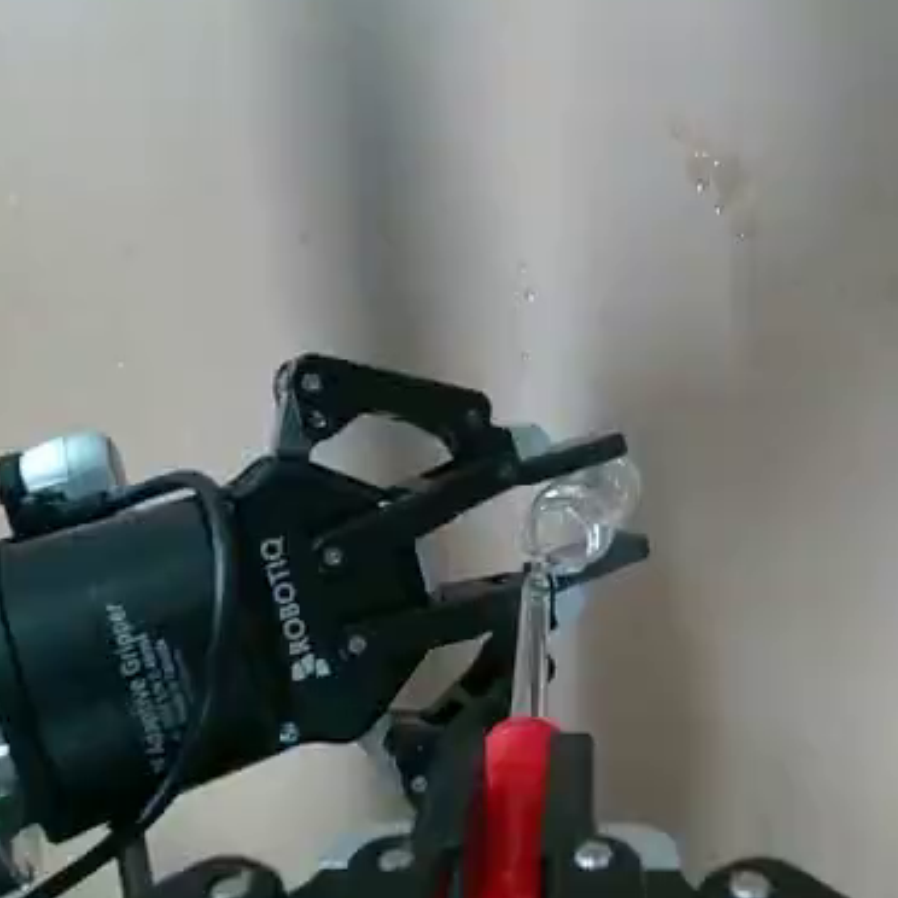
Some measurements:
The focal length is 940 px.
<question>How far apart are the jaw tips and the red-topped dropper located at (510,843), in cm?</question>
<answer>2.5 cm</answer>
